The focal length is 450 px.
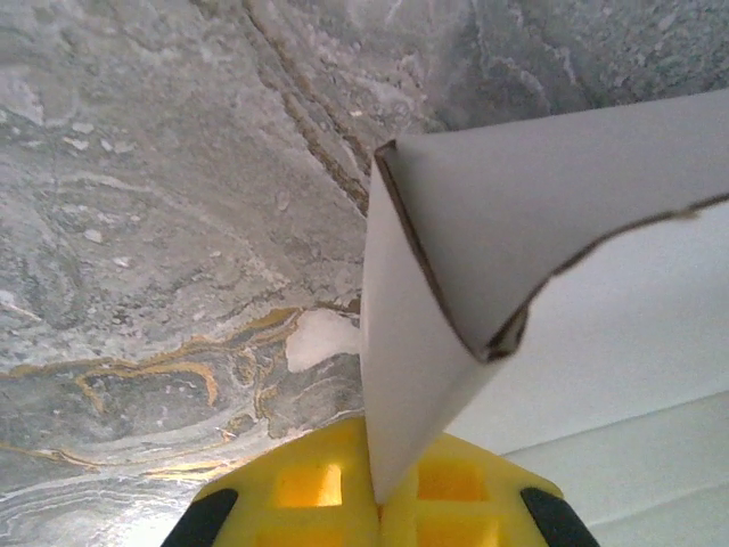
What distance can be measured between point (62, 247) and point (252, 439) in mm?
67

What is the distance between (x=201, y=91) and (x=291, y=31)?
18mm

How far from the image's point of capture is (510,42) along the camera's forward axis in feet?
0.283

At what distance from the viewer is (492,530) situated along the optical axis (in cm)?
5.7

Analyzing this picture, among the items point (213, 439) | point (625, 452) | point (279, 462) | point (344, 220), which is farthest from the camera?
point (625, 452)

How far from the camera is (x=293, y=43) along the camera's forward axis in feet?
0.251

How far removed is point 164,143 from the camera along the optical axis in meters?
0.079

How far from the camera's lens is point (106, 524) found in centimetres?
12.2

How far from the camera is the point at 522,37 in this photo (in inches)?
3.40

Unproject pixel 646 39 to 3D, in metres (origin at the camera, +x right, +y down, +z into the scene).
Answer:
(0.059, -0.050, 0.094)

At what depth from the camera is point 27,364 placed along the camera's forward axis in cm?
9.2

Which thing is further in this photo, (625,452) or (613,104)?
(625,452)

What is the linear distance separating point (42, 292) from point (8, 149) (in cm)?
2.8

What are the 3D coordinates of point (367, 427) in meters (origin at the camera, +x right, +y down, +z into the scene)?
(-0.001, 0.028, 0.082)

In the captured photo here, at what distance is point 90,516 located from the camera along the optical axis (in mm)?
119

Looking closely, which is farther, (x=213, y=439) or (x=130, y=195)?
(x=213, y=439)
